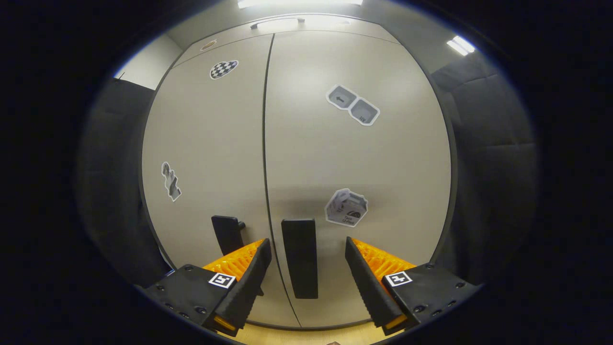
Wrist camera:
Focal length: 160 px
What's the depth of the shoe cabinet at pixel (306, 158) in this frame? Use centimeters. Around 15.5 cm.
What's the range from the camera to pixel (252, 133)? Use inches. Around 6.1 in.
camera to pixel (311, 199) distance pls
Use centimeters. Around 15.8 cm.
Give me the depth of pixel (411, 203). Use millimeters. Around 155 mm.
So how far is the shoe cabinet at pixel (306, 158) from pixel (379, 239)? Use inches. Around 5.5 in.
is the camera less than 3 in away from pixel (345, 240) No.
